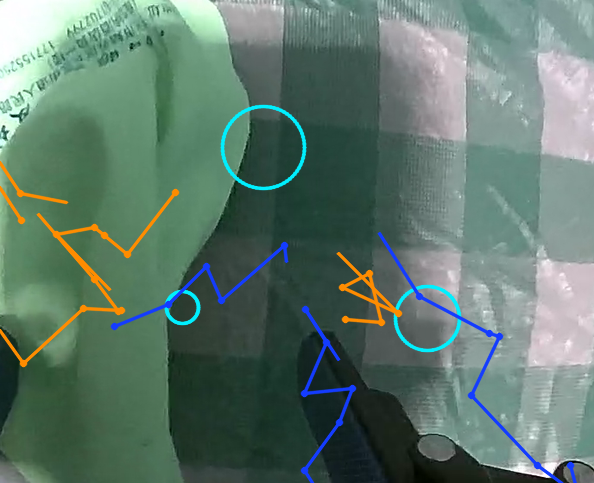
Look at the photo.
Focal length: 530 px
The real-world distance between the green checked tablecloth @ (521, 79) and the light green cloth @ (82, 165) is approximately 0.142 m.
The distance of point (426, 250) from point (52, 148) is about 0.110 m.
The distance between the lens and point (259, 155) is 0.153 m.
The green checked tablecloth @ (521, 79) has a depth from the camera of 0.164 m.
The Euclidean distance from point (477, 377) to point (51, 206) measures 0.135 m.
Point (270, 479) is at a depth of 0.150 m.
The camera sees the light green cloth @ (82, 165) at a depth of 0.103 m.
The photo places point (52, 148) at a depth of 0.103 m.
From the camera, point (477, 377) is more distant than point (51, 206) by 0.058 m.
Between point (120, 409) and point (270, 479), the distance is 0.068 m.
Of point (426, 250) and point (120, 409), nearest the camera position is point (120, 409).
